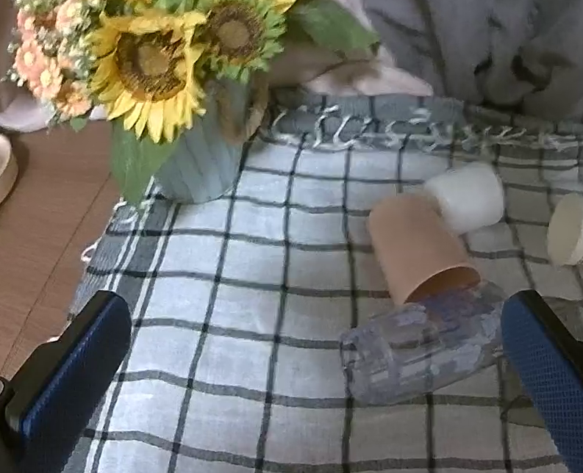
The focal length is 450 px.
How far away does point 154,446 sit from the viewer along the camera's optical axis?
0.987ft

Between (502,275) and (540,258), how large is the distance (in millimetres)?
53

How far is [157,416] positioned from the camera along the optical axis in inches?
12.50

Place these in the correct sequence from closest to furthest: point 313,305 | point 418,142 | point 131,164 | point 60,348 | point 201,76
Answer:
point 60,348
point 201,76
point 131,164
point 313,305
point 418,142

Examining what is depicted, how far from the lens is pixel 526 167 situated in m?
0.510

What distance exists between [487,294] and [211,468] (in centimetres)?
23.7

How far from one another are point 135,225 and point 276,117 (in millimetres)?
216

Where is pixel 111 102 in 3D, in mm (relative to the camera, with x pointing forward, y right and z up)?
(297, -131, 92)

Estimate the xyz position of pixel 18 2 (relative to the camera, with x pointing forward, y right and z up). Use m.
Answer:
(0.253, -0.204, 0.160)

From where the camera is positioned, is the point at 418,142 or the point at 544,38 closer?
the point at 544,38

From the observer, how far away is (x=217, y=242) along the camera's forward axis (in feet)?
1.441

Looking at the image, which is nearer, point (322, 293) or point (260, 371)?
point (260, 371)

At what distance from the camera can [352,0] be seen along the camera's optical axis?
506 mm

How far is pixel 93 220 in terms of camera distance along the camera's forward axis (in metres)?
0.465

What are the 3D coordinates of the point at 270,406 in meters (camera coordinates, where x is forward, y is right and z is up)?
(0.325, -0.017, -0.129)

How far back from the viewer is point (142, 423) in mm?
313

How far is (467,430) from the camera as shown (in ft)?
0.994

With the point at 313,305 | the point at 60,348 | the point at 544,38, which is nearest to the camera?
the point at 60,348

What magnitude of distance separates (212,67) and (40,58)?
0.130m

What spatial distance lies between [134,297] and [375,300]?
0.703ft

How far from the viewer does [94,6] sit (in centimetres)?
26.2

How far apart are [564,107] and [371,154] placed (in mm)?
265

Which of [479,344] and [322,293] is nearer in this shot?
[479,344]
